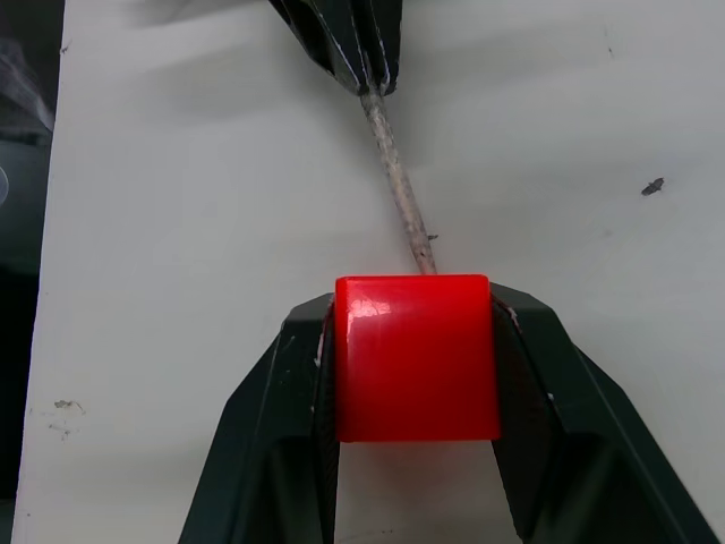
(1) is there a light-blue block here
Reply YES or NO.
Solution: NO.
(2) Kindly provide the distance between the surface at (x=352, y=302) and the red block at (x=416, y=357).
Solution: 1.5 cm.
(3) Need depth of the surface at (x=522, y=20) from the camera.
Solution: 14.0 cm.
